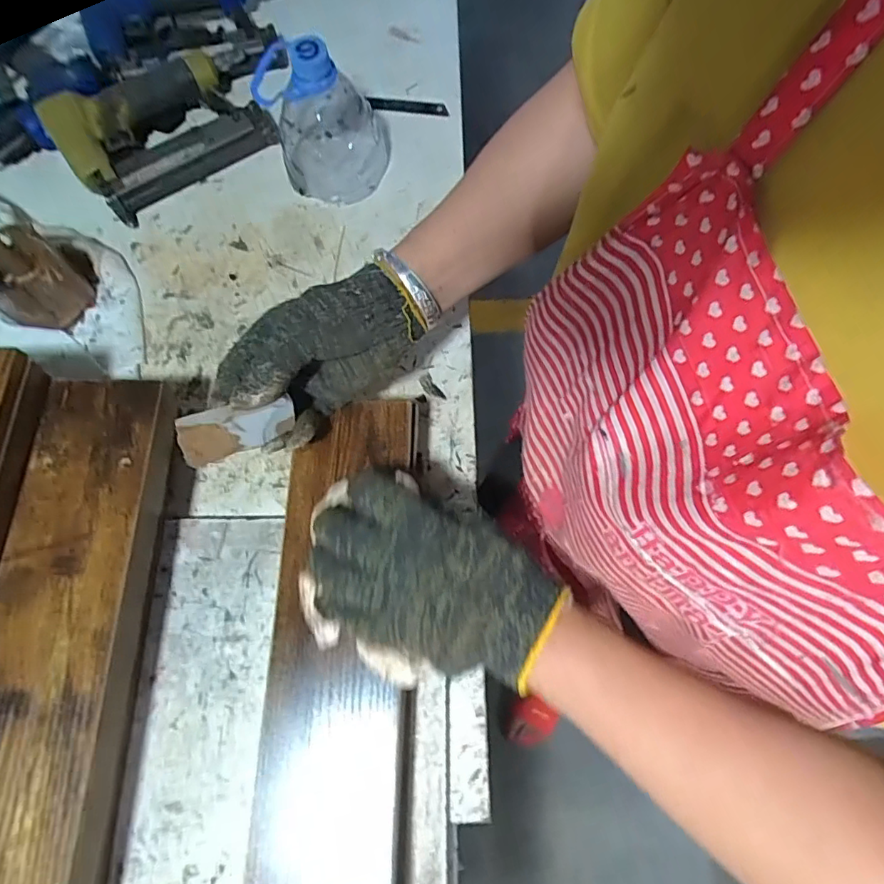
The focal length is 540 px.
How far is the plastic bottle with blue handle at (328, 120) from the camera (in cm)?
48.6
